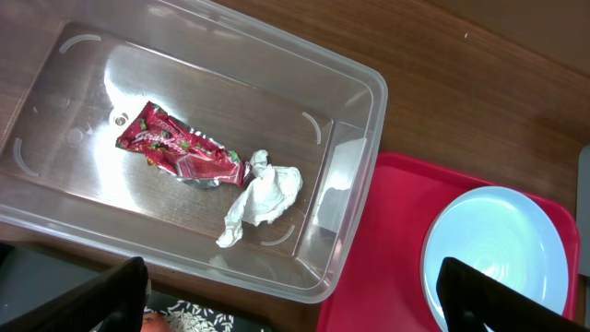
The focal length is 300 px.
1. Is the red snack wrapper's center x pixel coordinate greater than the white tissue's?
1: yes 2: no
2
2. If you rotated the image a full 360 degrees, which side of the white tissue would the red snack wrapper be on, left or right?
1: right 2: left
2
